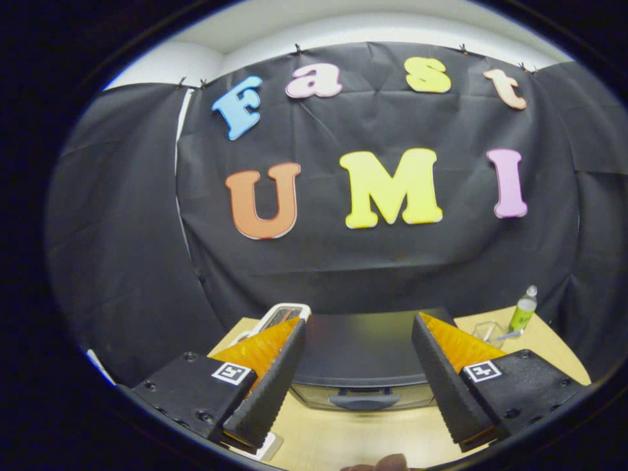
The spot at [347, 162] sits 66 cm from the camera.
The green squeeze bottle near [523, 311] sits 28 cm from the camera.
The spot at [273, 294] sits 78 cm from the camera.
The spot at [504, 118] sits 42 cm from the camera.
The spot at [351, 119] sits 63 cm from the camera.
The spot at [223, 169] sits 77 cm from the camera.
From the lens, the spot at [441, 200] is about 60 cm away.
